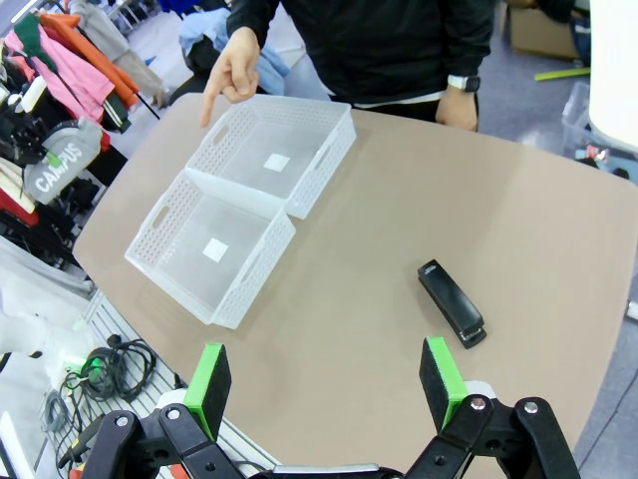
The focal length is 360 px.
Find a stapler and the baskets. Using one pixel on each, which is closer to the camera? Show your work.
Stapler: at (453, 302), depth ≈ 40.2 cm
Baskets: at (159, 260), depth ≈ 69.8 cm
Compare the depths: 40.2 < 69.8
Closer to the camera: stapler
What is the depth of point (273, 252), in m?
0.568
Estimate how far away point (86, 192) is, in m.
2.778
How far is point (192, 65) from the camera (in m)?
2.240
